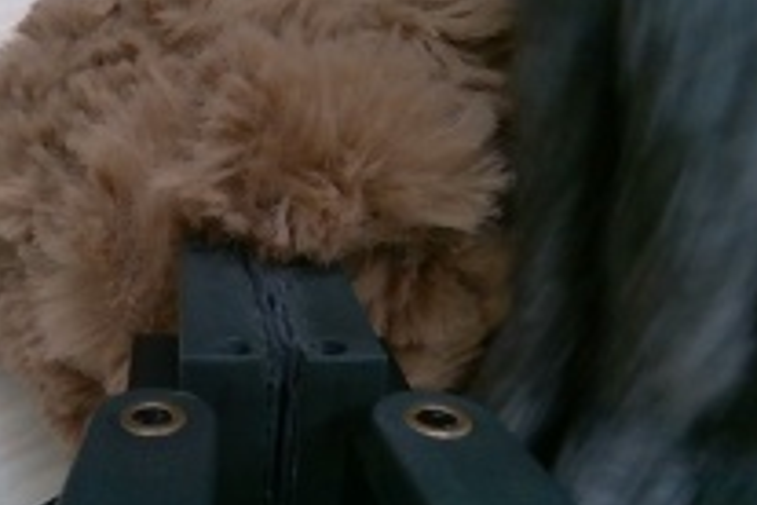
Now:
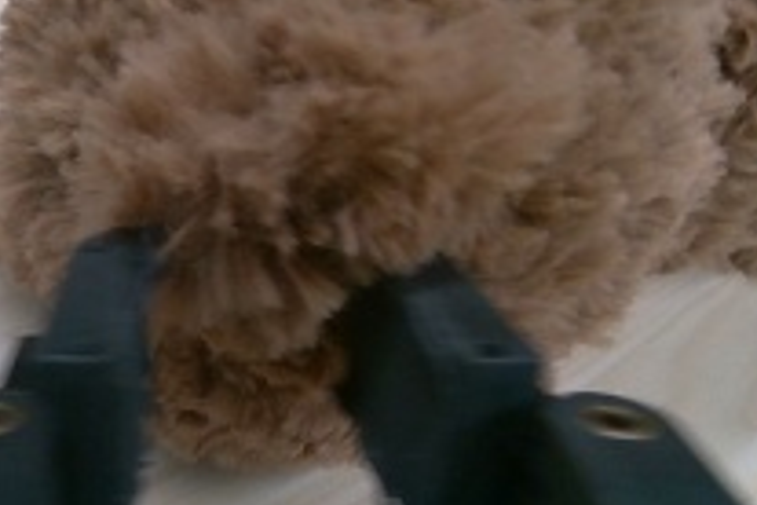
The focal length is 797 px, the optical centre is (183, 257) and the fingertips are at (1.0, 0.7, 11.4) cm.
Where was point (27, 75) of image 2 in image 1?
out of view
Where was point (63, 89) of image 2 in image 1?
[17, 176]
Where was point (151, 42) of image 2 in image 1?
[98, 125]
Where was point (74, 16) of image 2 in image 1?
[23, 107]
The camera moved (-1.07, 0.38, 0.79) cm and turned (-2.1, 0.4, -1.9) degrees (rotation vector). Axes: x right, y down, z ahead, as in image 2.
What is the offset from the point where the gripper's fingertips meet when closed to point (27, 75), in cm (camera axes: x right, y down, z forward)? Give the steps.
Same point in image 1: out of view, so can't triangulate
Depth ~ 13.1 cm
Right of the camera = (x - centre x) * depth / focal length = (27 - 183) * 13.1 / 797 = -2.6 cm
Down from the camera = (y - centre y) * depth / focal length = (75 - 257) * 13.1 / 797 = -3.0 cm
Offset = (right, down, depth) - fingertips = (-2.6, -3.0, 13.1) - (1.0, 0.7, 11.4) = (-3.6, -3.7, 1.7) cm
Would closing now pinch that exact spot? no
